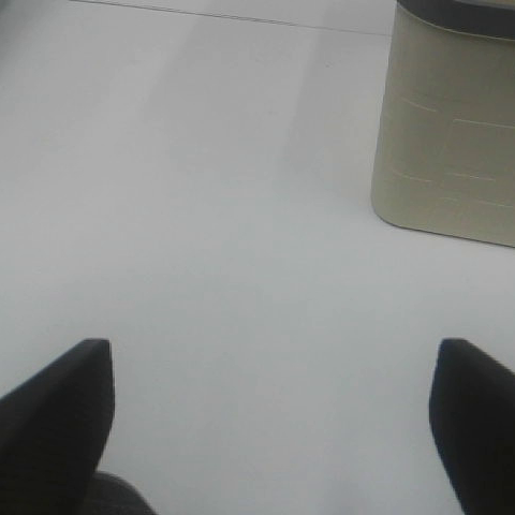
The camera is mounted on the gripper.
Prompt: What left-right shift would put the TCP in line with the beige bin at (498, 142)?
(A) left 6.4 inches
(B) right 6.4 inches
Response: (B)

Prompt: In the direction the gripper is pointing, how far off is the beige bin?
(A) 10.7 inches
(B) 22.3 inches
Response: (A)

